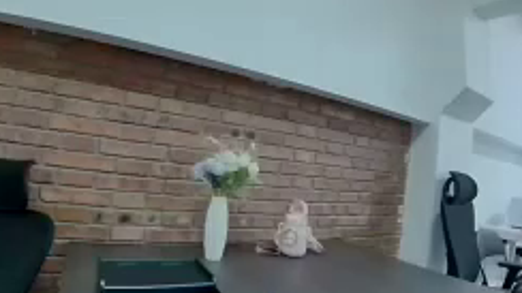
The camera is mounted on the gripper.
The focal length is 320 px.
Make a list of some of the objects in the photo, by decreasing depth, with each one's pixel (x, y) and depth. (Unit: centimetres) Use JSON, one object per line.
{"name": "pink plush toy", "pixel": [294, 238], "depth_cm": 113.7}
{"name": "white flower vase", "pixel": [217, 214], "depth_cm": 102.3}

